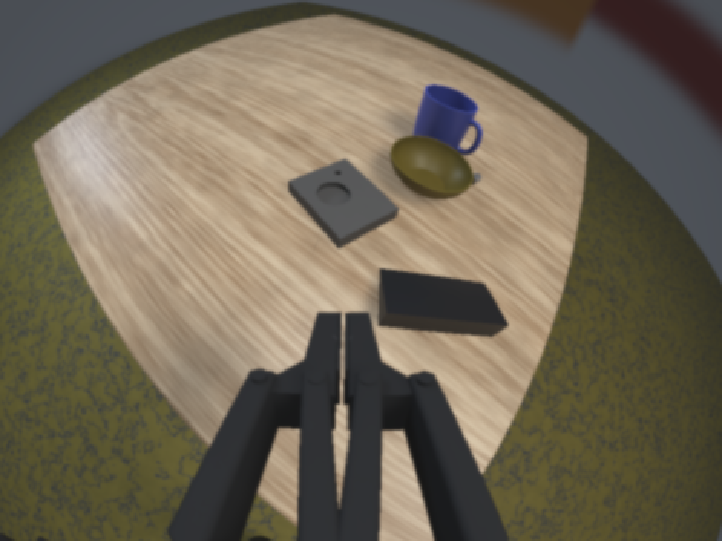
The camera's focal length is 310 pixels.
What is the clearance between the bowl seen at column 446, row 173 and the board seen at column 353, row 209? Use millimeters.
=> roughly 30 mm
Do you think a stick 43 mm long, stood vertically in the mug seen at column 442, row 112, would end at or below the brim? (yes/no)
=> yes
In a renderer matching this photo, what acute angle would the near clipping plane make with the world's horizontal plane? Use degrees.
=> roughly 32°
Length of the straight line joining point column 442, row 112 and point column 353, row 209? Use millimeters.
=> roughly 200 mm
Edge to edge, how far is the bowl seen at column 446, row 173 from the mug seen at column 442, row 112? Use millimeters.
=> roughly 12 mm
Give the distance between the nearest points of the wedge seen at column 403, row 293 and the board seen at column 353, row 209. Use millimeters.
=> roughly 42 mm
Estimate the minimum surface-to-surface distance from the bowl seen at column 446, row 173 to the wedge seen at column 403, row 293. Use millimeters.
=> roughly 98 mm
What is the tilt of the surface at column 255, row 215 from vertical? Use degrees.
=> roughly 90°
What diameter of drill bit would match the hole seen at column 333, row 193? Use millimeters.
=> roughly 39 mm
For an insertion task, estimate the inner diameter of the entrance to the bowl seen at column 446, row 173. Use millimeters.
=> roughly 109 mm
